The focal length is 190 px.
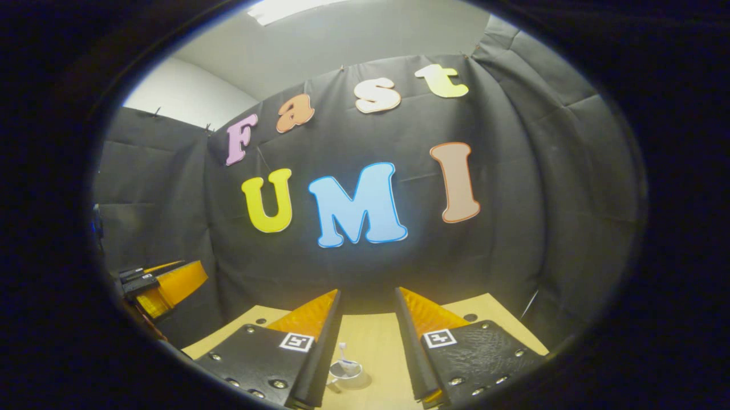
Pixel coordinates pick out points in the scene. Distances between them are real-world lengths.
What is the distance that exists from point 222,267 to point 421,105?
1360mm

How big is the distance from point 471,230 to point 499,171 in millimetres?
269

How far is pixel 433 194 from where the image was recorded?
0.569 m

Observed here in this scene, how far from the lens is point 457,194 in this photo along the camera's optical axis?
55.2 centimetres

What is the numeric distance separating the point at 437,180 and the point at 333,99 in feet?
1.869

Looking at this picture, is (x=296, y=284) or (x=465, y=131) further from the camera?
(x=296, y=284)

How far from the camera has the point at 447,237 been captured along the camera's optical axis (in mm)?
556

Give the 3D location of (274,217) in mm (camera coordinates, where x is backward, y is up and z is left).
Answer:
(-686, -36, 379)

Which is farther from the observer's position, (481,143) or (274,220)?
(274,220)

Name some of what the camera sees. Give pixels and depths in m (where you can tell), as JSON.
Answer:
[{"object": "black cloth wall", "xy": [513, 228], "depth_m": 0.502}, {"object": "desktop", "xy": [376, 341], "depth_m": 0.450}, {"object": "thin white stick", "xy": [341, 348]}, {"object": "small cup", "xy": [345, 370]}]

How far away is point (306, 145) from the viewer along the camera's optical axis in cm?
66.2

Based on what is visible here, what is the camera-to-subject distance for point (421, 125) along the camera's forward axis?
0.577 m

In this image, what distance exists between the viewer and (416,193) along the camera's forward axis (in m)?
0.580

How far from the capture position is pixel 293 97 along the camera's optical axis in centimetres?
69.2

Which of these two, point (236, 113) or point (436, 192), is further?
point (236, 113)

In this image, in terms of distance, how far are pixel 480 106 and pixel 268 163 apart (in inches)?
37.08

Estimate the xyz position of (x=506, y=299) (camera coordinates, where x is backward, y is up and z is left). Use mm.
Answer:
(-491, -415, -574)

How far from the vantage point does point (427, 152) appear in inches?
22.58
